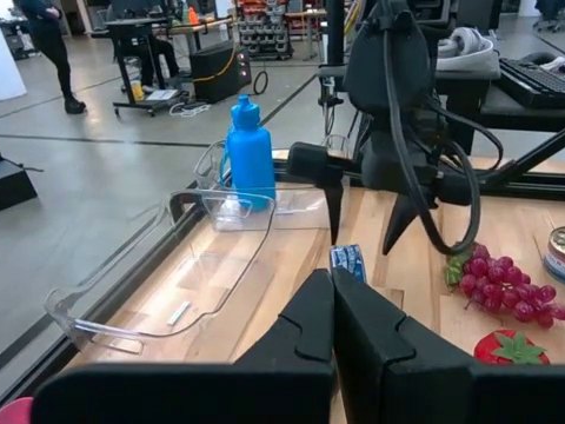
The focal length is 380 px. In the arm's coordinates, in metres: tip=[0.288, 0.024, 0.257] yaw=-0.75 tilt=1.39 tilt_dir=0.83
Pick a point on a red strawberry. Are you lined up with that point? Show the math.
Red strawberry: pixel (503, 348)
Spot straight below the gripper: below the image
Error right in the image ≈ 0.160 m
Error up in the image ≈ 0.150 m
Image right, in the arm's axes = (cos(yaw), sin(yaw)) = (cos(-0.75), sin(-0.75)) = (0.732, -0.682)
Image up, in the arm's axes = (-sin(yaw), cos(yaw)) = (0.682, 0.732)
Move = error right × image right + error up × image up = 0.160 × (0.732, -0.682) + 0.150 × (0.682, 0.732) = (0.219, 0.001) m
New position = tip + move = (0.288, 0.024) + (0.219, 0.001) = (0.507, 0.025) m
Distance to move = √(0.219² + 0.001²) = 0.219 m
Lined up (within 0.02 m)? 0.219 ≥ 0.02, so no
